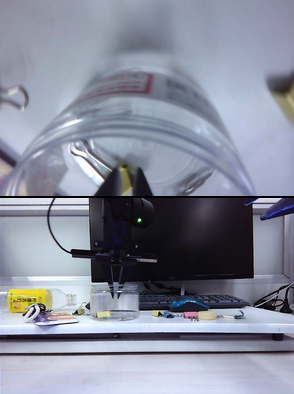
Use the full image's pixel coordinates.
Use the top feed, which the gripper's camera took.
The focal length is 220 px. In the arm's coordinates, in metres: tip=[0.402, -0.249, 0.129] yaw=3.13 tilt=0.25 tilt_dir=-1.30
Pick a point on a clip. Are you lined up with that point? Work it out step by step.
Clip: pixel (125, 181)
Going straight down, the gripper lands at: (141, 127)
Offset right in the picture ≈ -0.009 m
Offset up in the picture ≈ -0.035 m
Picture right, in the arm's axes = (cos(yaw), sin(yaw)) = (cos(3.13), sin(3.13)) = (-1.000, 0.012)
Picture up, in the arm's axes = (-sin(yaw), cos(yaw)) = (-0.012, -1.000)
Move = offset right · picture right + offset up · picture up = -0.009 · (-1.000, 0.012) + (-0.035) · (-0.012, -1.000) = (0.009, 0.035) m
Goal = tip + move = (0.402, -0.249) + (0.009, 0.035) = (0.411, -0.214) m
Length of the move = √(0.009² + 0.035²) = 0.036 m
Lined up (within 0.02 m)? 0.036 ≥ 0.02, so no
